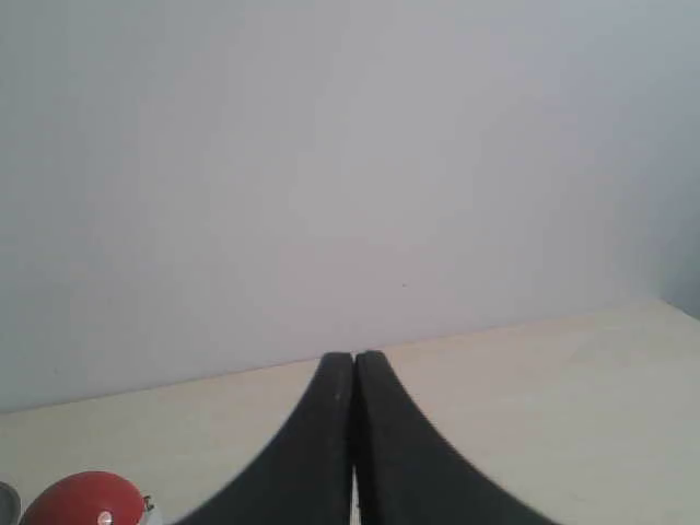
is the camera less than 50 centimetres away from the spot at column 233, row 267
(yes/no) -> No.
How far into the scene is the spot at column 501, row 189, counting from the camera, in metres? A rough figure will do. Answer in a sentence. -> The spot at column 501, row 189 is at a depth of 0.65 metres.
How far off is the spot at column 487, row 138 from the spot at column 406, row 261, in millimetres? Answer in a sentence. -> The direct distance between the spot at column 406, row 261 and the spot at column 487, row 138 works out to 175 millimetres.
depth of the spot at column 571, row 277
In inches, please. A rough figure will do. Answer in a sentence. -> Relative to the camera, the spot at column 571, row 277 sits at a depth of 27 inches.
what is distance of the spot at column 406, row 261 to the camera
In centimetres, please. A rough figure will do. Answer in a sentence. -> The spot at column 406, row 261 sits 67 centimetres from the camera.
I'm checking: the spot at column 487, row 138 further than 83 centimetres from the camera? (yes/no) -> No.
